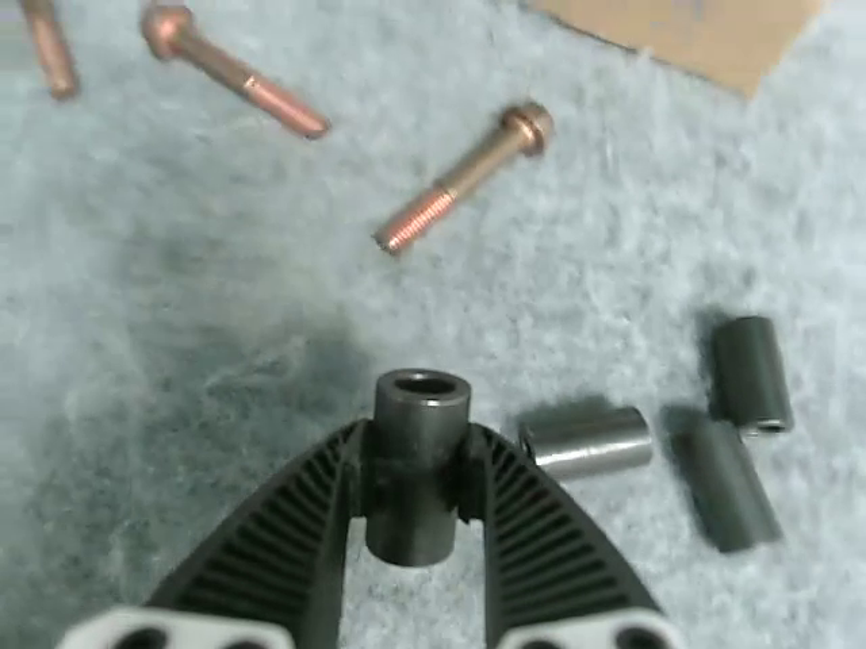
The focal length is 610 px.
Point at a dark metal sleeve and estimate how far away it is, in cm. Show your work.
Pixel: (753, 391)
Edge pixels: (740, 319), (760, 431)
Apparent span = √((760 − 740)² + (431 − 319)²) = 114 px
True span ≈ 3.4 cm
Distance = focal length × true span ÷ apparent span = 610 × 3.4 ÷ 114 = 18.2 cm
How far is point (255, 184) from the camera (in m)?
0.207
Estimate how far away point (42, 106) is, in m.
0.212
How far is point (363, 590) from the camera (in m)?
0.162
